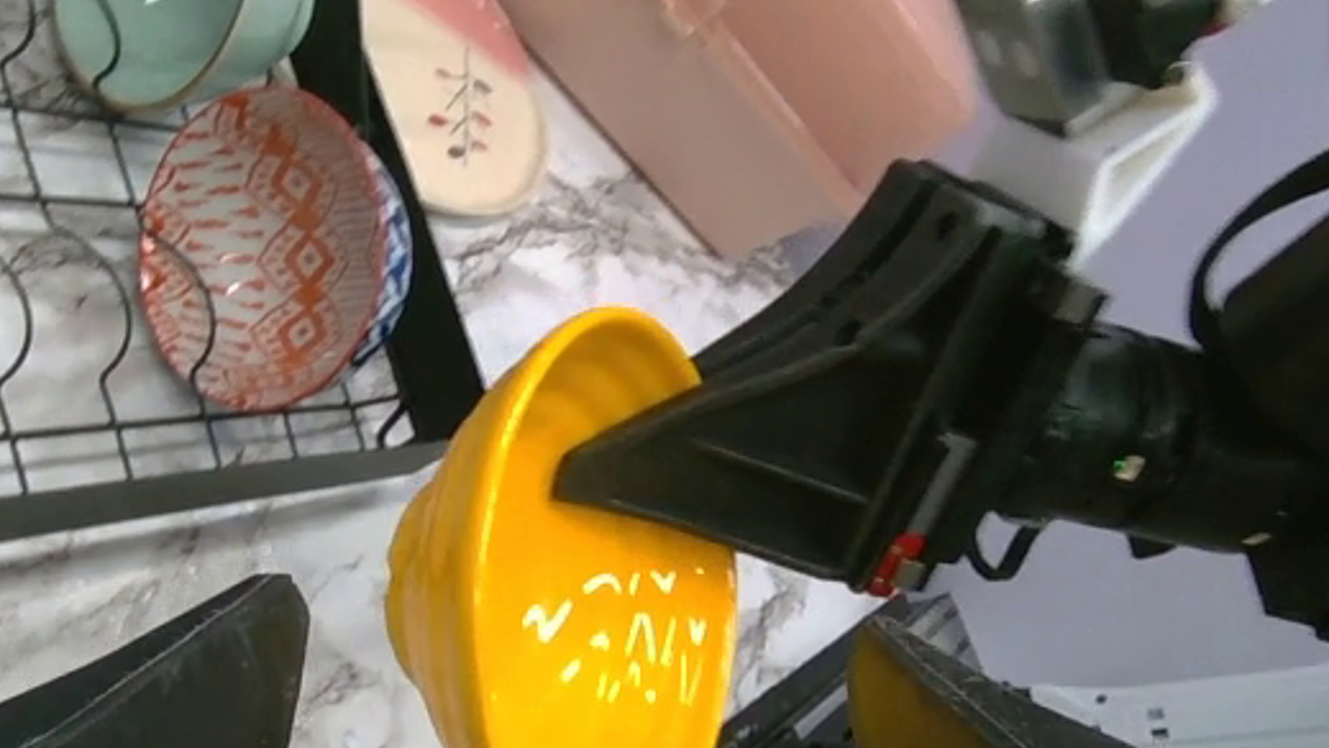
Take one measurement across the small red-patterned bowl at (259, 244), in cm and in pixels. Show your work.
Real size ≈ 11.7 cm
Edge pixels: (263, 88), (263, 408)
Apparent size = 408 - 88 = 320 px
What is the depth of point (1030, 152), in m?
0.24
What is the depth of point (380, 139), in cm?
44.8
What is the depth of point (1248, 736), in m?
0.47
